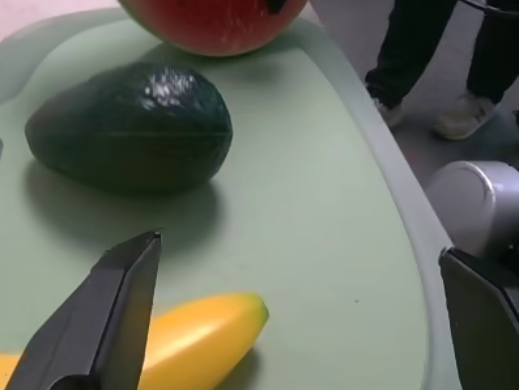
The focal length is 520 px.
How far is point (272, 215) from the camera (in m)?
0.230
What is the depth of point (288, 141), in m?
0.264
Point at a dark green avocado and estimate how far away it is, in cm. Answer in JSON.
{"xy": [145, 127], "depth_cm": 19.3}
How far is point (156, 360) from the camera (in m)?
0.150
